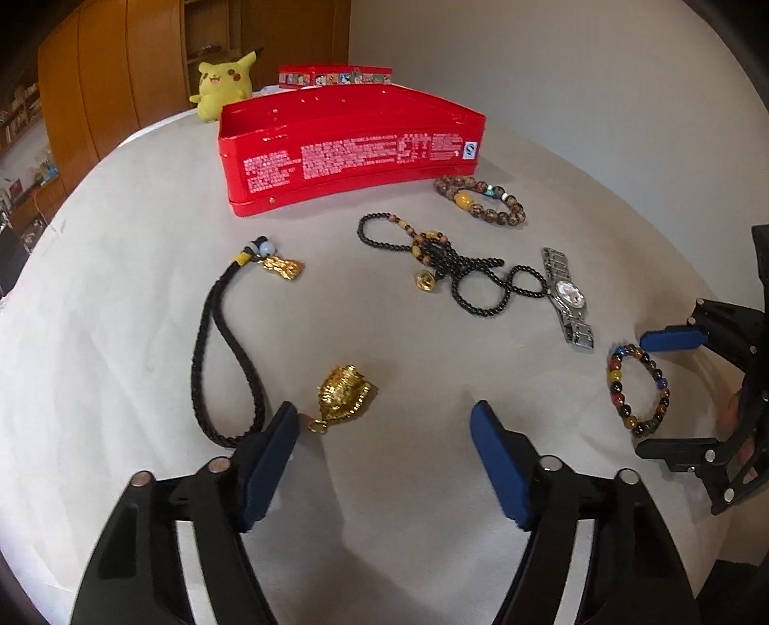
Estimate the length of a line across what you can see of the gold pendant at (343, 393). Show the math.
True span ~ 2.6 cm
Edges: (331, 424), (354, 367)
Span in the image = sqrt((354 - 331)**2 + (424 - 367)**2) = 61 px
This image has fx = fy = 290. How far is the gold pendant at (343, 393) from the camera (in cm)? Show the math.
Distance = focal length * true span / span in the image = 290 * 2.6 / 61 = 12.4 cm
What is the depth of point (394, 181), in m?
0.24
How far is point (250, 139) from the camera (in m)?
0.16
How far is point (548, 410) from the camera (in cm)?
12.2
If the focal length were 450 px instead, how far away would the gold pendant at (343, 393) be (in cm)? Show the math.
Distance = focal length * true span / span in the image = 450 * 2.6 / 61 = 19.2 cm
